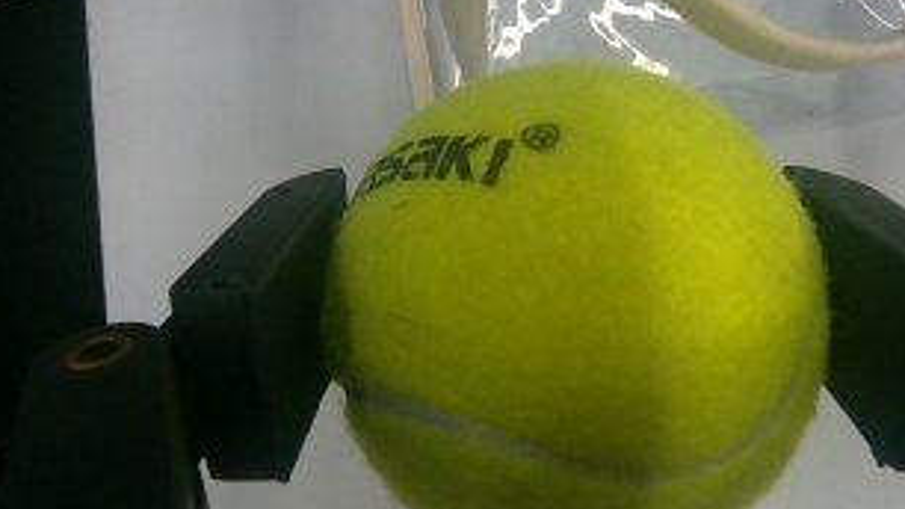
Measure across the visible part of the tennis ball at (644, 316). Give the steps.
Real size ≈ 6.3 cm
Opposite edges: (326, 316), (826, 316)
Size in pixels = 826 − 326 = 500 px
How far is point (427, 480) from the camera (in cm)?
7.4
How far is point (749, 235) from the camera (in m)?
0.073
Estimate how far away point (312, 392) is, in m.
0.084
